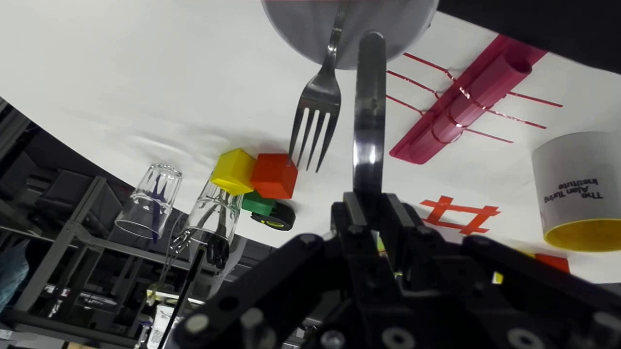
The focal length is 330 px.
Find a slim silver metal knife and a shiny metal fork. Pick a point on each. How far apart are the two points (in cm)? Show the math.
Slim silver metal knife: at (370, 112), depth ~ 16.1 cm
Shiny metal fork: at (320, 95), depth ~ 19.8 cm
Difference in the image plane ~ 2.8 cm
Depth difference = 19.8 - 16.1 = 3.7 cm
Distance = sqrt(difference in the image plane**2 + depth difference**2) = sqrt(2.8**2 + 3.7**2) = 4.6 cm
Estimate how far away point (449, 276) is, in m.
0.094
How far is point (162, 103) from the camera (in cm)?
43.7
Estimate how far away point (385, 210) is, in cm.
15.6
